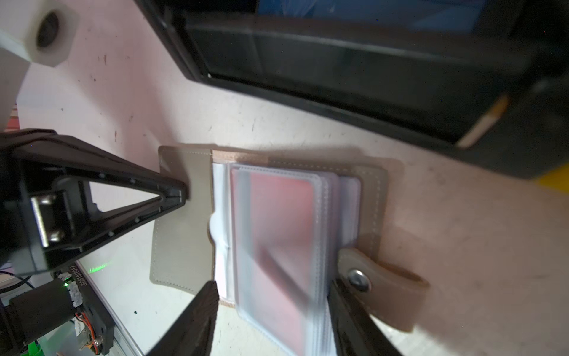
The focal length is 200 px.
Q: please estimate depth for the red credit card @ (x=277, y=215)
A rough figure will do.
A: 10 cm.
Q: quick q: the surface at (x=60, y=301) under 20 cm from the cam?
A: No.
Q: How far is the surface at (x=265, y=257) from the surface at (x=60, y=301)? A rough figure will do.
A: 38 cm.
